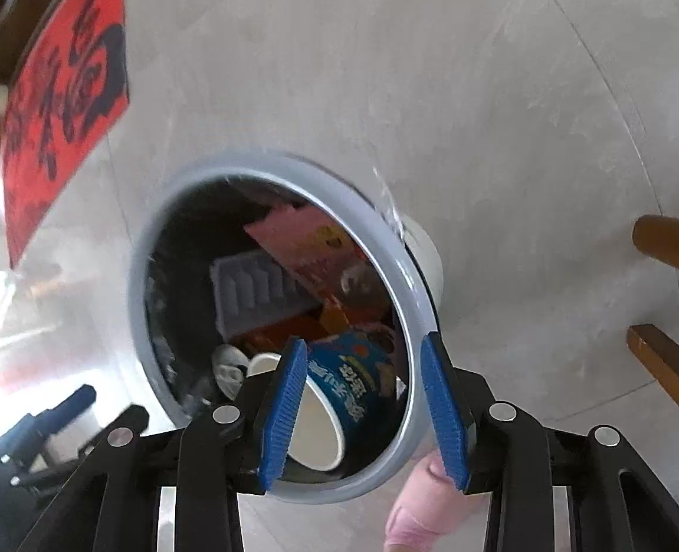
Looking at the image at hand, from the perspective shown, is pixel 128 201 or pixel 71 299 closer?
pixel 128 201

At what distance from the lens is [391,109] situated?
0.370m

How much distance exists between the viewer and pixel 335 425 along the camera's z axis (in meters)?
0.195

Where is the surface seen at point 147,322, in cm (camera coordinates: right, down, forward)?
(-14.6, 3.6, 24.7)

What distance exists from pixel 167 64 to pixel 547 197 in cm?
60.6

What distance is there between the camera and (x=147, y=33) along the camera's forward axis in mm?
508

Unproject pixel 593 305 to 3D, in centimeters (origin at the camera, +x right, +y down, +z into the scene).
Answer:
(27.1, 3.5, 32.0)

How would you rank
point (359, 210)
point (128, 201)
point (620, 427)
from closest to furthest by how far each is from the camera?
point (359, 210), point (620, 427), point (128, 201)

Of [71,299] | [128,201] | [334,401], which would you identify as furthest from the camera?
[71,299]

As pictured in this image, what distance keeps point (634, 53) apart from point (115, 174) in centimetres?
83.5

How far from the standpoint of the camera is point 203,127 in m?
0.476

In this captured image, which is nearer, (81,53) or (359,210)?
(359,210)

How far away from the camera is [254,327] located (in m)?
0.323

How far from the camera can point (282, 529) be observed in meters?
0.570

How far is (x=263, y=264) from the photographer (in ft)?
1.058

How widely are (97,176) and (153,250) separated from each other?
0.573 m

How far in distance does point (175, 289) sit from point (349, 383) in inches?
5.84

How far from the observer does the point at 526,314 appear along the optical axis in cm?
35.2

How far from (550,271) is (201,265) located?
33.4 centimetres

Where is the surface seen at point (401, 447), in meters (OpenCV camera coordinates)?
(0.030, 0.088, 0.168)

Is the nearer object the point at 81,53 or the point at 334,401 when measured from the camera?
the point at 334,401

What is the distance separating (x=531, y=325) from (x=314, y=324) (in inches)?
9.14

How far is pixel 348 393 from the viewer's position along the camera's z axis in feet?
0.678
